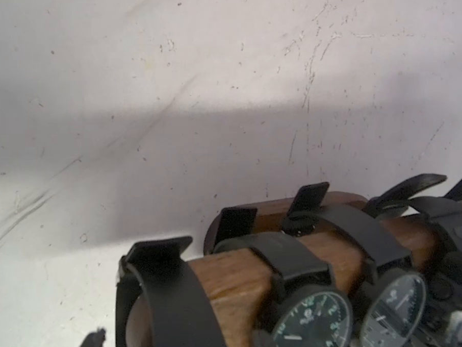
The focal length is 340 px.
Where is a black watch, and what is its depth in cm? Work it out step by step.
Pixel: (305, 316)
Opposite edges: (259, 318), (332, 271)
Size in the image = sqrt((332 - 259)**2 + (318 - 271)**2) = 87 px
True size ~ 3.2 cm
Distance = focal length * true size / size in the image = 340 * 3.2 / 87 = 12.5 cm
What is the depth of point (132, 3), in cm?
18.9
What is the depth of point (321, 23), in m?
0.240
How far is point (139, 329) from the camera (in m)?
0.103
